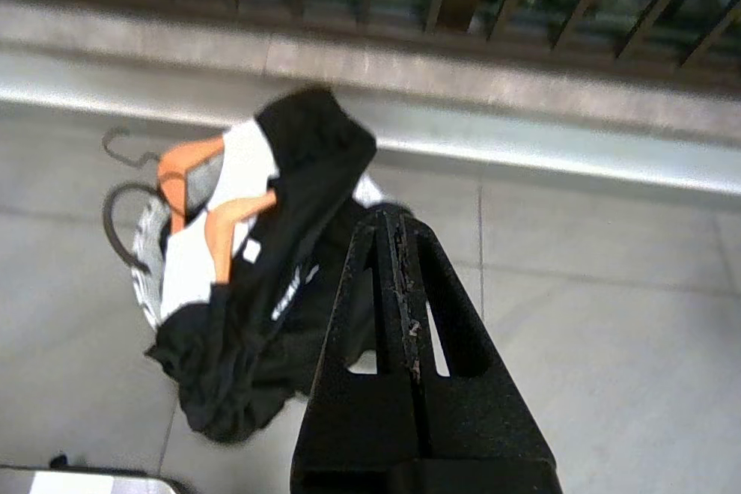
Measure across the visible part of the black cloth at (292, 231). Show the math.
Actual span: about 51.5 cm
Edges: (200, 431), (346, 115)
Apparent span = sqrt((346 - 200)^2 + (431 - 115)^2) = 348 px
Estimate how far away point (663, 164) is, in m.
1.092
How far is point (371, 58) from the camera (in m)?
0.962
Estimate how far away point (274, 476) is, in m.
0.870
